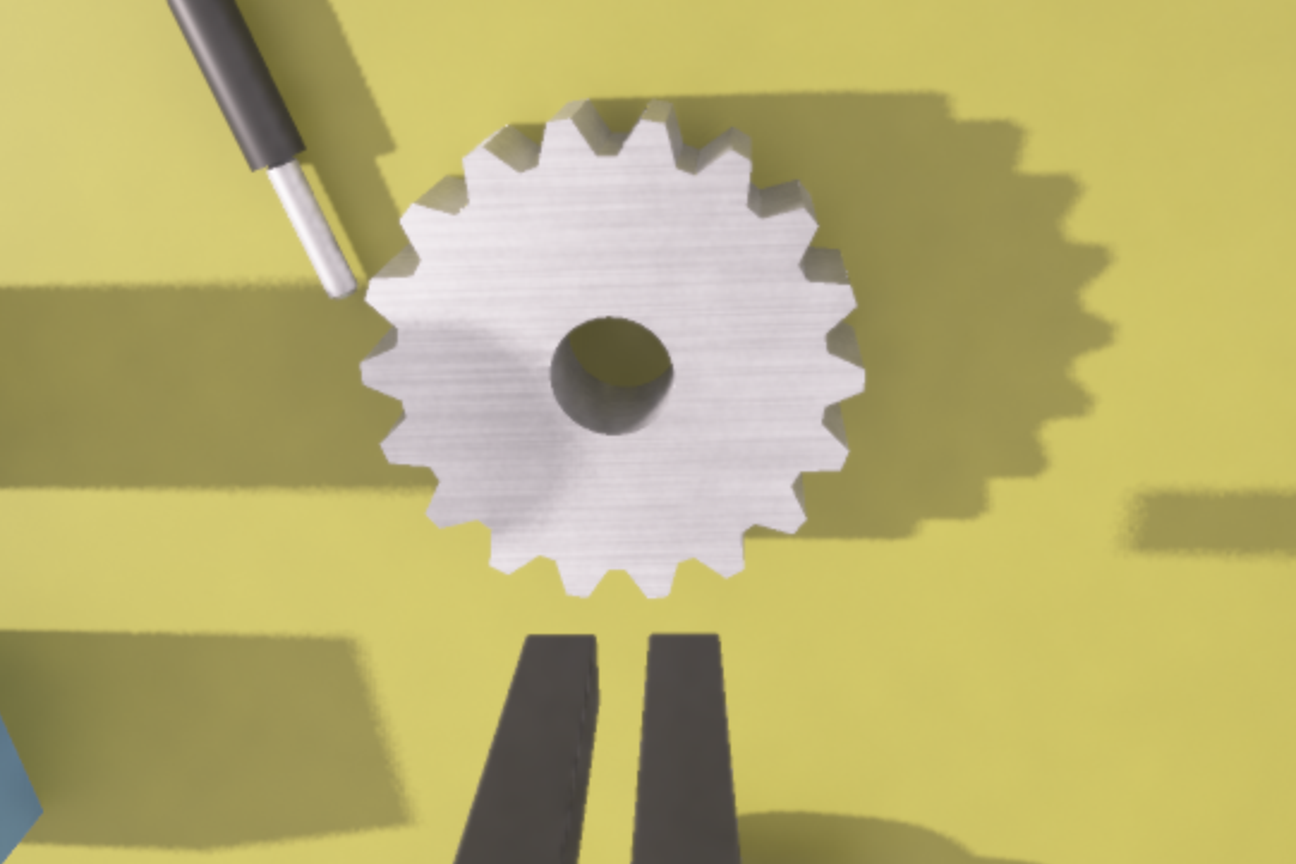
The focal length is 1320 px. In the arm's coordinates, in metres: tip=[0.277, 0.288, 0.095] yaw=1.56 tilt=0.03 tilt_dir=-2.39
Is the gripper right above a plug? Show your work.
Plug: at (245, 94)
Going straight down, the gripper lands at: (638, 577)
Gap right in the image ≈ -0.046 m
Gap up in the image ≈ 0.058 m
Image right, in the arm's axes = (cos(yaw), sin(yaw)) = (cos(1.56), sin(1.56)) = (0.011, 1.000)
Image up, in the arm's axes = (-sin(yaw), cos(yaw)) = (-1.000, 0.011)
Move = gap right × image right + gap up × image up = -0.046 × (0.011, 1.000) + 0.058 × (-1.000, 0.011) = (-0.059, -0.045) m
Target = tip + move = (0.277, 0.288) + (-0.059, -0.045) = (0.218, 0.243) m
Distance to move = √((-0.059)² + (-0.045)²) = 0.074 m
Lined up (within 0.02 m)? 0.074 ≥ 0.02, so no
